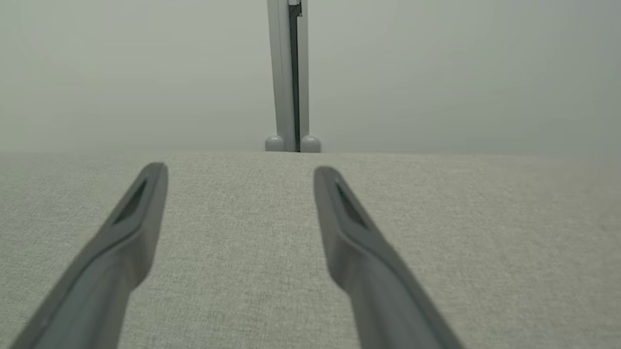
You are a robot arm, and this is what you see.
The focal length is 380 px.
does the surface at (499, 3) exceed 440 mm in distance from the camera
Return a boolean.
true

What's the distance from my viewpoint to the surface at (27, 288)? No need to be exact.
251 mm

What's the range from the camera to the surface at (225, 289)? No need to be exact.
258 mm

What is the depth value of the surface at (5, 40)? No need to be exact.
657 mm

If I'm looking through this camera, how far away is the surface at (587, 260)? No need to be exact.
294 mm

